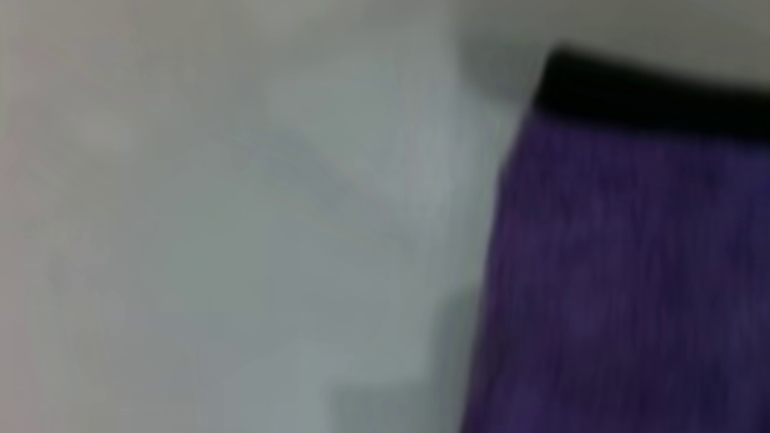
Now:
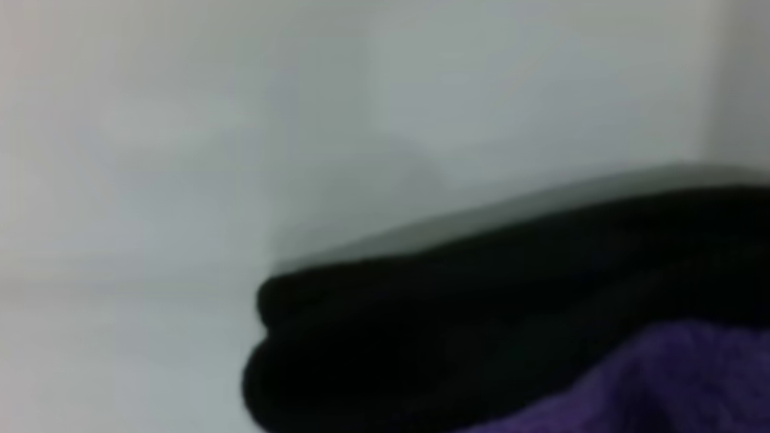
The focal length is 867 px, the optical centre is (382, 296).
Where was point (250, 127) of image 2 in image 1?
out of view
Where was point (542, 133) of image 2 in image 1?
out of view
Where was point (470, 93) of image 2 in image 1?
out of view
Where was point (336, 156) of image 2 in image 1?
out of view
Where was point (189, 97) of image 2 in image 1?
out of view
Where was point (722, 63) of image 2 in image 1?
out of view
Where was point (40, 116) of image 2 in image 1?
out of view
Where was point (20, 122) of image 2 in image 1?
out of view
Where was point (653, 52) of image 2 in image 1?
out of view
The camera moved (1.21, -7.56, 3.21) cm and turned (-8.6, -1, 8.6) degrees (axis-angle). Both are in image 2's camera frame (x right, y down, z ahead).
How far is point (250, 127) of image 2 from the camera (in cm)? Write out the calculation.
In image 1: out of view, so can't triangulate
Estimated depth ≈ 11.4 cm
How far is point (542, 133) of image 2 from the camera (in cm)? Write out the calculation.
In image 1: out of view, so can't triangulate
Estimated depth ≈ 11.2 cm
